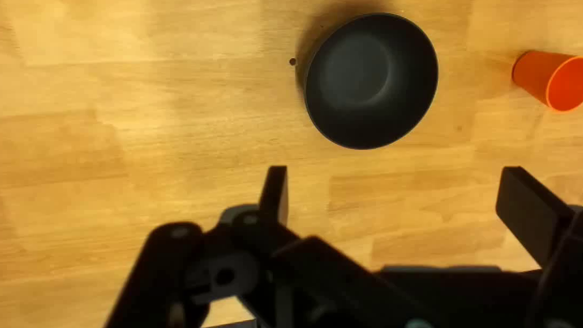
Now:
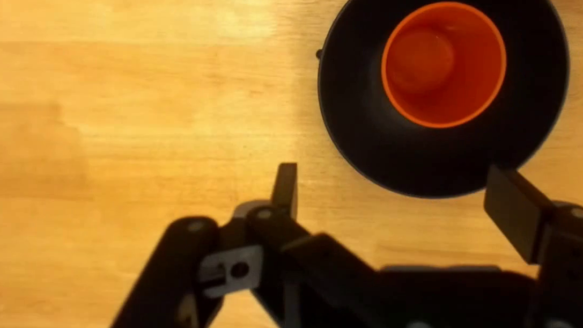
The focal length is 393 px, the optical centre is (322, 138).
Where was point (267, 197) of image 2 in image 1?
[259, 157]
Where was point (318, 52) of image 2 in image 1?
[291, 60]
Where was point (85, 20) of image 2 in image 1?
[115, 46]
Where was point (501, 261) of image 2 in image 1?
[403, 175]
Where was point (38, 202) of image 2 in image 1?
[81, 183]
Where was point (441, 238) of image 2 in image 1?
[369, 167]
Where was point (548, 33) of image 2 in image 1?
[428, 53]
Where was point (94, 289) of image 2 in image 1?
[131, 238]
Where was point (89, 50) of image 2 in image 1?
[119, 68]
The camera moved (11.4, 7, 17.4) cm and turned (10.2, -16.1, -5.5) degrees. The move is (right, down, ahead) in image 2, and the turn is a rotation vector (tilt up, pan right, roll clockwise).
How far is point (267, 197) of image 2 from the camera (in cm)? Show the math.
Same point in image 1: (259, 157)
Lens distortion: small
Without the rotation = (259, 157) rotated by (-10.2, 16.1, 5.5) degrees = (365, 228)
Shift in x = 365 − 267 = 98 px
Pixels from centre = 365 − 322 = 43 px
Depth = (focal length × move right − pixels from centre × move ahead) / shift = (393 × 11.4 − 43 × 17.4) / 98 = (4480.2 − 748.2) / 98 = 3732 / 98 = 38.1 cm
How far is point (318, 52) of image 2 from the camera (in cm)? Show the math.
Same point in image 1: (291, 60)
Lens distortion: small
Without the rotation = (291, 60) rotated by (-10.2, 16.1, 5.5) degrees = (407, 133)
Shift in x = 407 − 318 = 89 px
Pixels from centre = 407 − 322 = 85 px
Depth = (focal length × move right − pixels from centre × move ahead) / shift = (393 × 11.4 − 85 × 17.4) / 89 = (4480.2 − 1479) / 89 = 3001.2 / 89 = 33.7 cm
